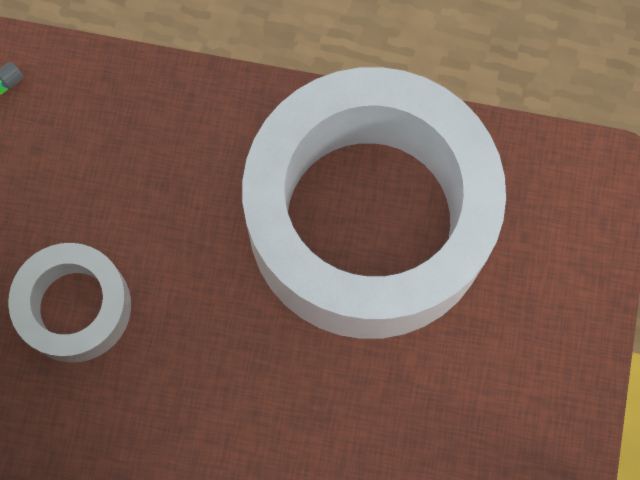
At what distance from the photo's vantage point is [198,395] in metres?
0.49

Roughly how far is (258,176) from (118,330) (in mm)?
95

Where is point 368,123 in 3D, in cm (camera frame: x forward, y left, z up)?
(49.8, -2.2, 5.3)

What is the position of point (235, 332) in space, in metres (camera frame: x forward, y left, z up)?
(0.501, 0.038, -0.042)

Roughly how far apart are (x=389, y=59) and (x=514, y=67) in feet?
0.51

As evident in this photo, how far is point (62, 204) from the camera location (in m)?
0.52

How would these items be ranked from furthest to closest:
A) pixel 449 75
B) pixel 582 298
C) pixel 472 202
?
1. pixel 449 75
2. pixel 582 298
3. pixel 472 202

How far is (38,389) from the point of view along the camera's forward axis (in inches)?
19.44

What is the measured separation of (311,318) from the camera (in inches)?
19.26

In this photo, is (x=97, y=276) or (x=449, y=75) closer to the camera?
(x=97, y=276)

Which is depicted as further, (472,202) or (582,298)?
(582,298)

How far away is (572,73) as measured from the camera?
4.452 ft

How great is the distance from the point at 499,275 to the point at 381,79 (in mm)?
106

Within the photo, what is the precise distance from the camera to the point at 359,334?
491 millimetres

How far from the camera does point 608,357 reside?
49.8 cm

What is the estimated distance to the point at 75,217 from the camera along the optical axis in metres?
0.51

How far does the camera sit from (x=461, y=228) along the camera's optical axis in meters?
0.46

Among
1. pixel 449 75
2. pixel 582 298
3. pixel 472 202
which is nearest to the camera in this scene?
pixel 472 202

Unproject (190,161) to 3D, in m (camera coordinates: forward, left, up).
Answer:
(0.521, 0.061, 0.037)

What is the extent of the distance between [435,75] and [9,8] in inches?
21.10

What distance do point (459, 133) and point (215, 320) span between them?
13.8 cm

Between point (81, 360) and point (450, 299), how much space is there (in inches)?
6.57

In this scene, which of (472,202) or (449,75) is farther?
(449,75)
